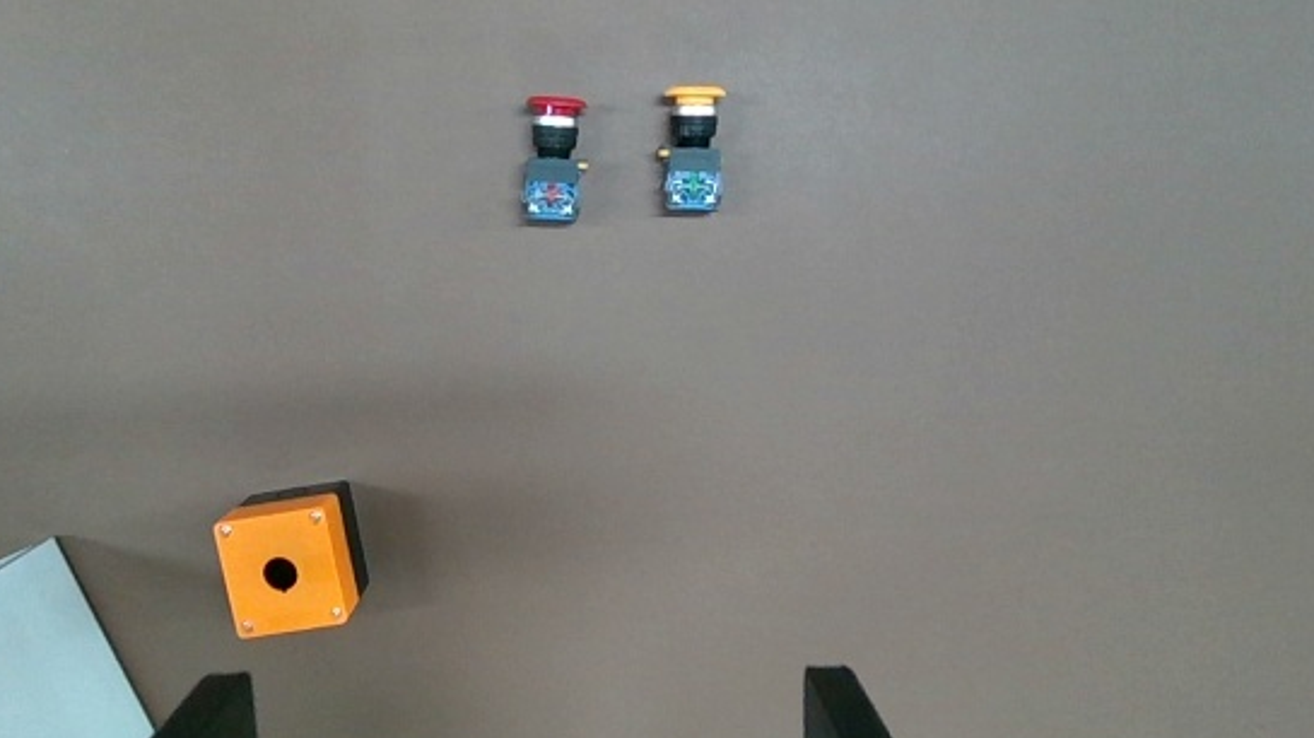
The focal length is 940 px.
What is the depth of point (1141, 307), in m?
0.622
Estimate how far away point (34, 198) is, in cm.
61.4
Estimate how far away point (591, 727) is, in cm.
66.6
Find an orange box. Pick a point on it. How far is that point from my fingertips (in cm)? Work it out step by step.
Where the fingertips would meet: pixel (530, 686), depth ≈ 16.4 cm
Orange box: pixel (288, 546), depth ≈ 58.2 cm
Forward = object depth − fingertip depth = 58.2 − 16.4 = 41.8 cm
Right of the fingertips ≈ -17.9 cm
Down from the fingertips ≈ 6.5 cm
Total distance = √(forward² + right² + down²) = √(41.8² + (-17.9)² + 6.5²) = 45.9 cm
